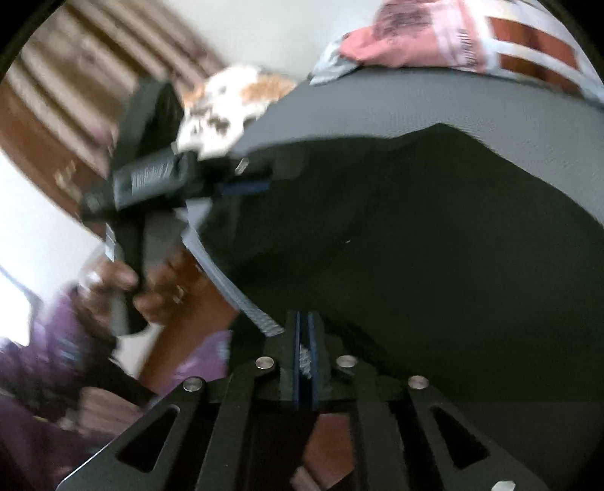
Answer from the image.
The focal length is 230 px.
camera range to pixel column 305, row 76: 26 inches
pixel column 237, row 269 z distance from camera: 9 inches
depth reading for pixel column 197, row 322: 49 inches
